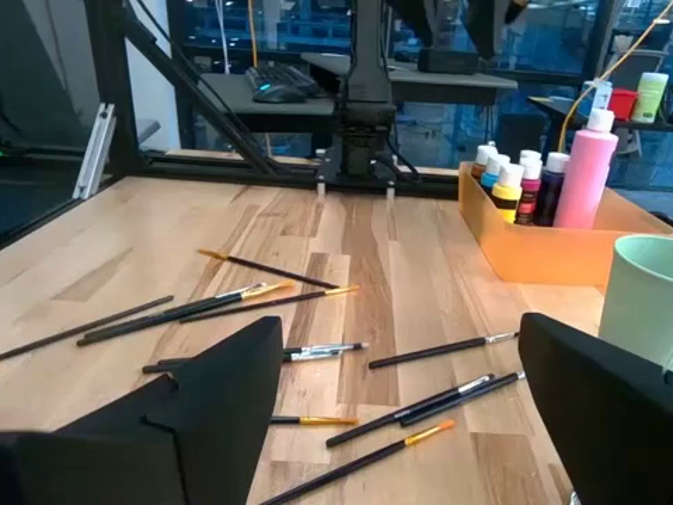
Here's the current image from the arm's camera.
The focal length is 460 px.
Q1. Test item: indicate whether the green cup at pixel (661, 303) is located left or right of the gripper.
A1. From what I can see, right.

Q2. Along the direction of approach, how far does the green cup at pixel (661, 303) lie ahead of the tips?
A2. 16.2 cm or so.

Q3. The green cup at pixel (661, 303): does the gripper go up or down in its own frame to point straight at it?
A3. Shift down.

